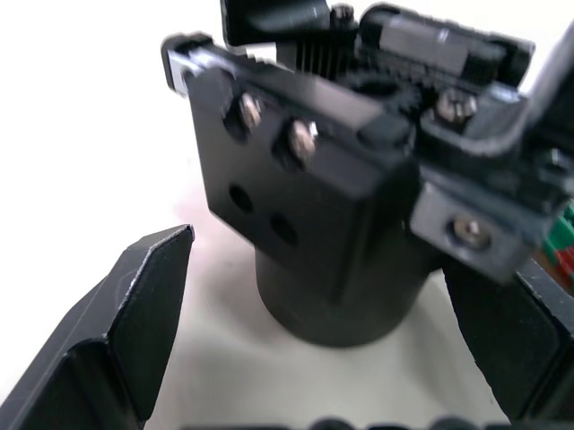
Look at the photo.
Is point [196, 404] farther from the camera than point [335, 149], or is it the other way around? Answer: point [196, 404]
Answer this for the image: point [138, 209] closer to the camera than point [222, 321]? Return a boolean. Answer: false
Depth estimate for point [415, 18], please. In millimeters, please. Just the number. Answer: 68
